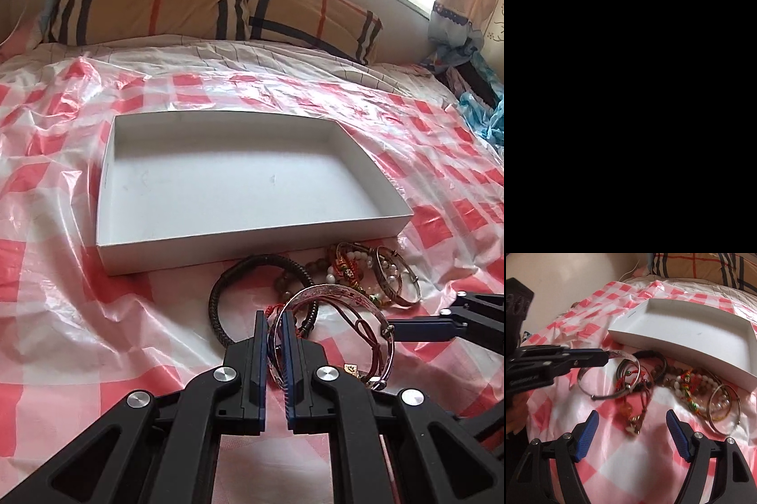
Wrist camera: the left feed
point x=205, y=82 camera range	47 centimeters.
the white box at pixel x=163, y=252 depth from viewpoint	18 centimeters.
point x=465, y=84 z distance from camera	89 centimeters.
